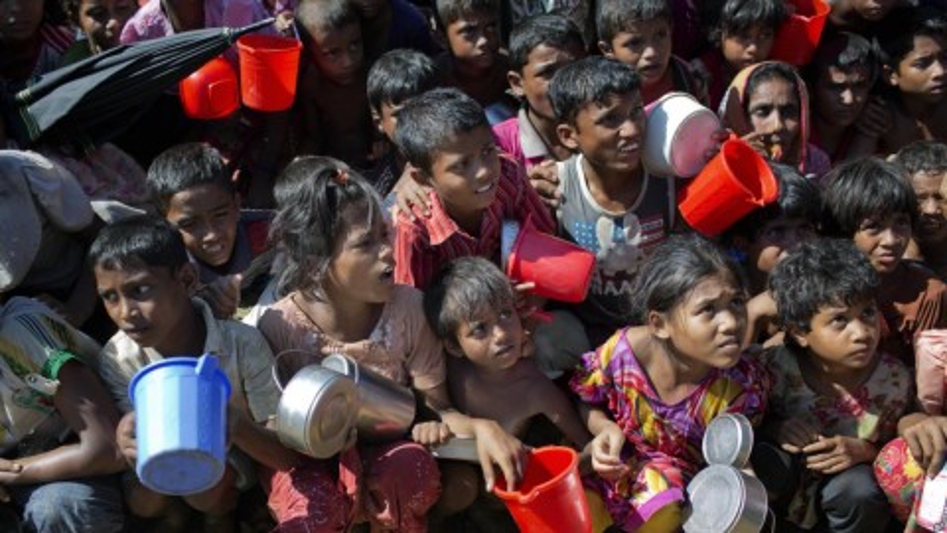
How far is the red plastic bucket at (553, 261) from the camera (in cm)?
389.5
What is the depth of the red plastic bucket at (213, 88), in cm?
453.5
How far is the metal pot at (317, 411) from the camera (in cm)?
331.8
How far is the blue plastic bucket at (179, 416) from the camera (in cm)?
314.1
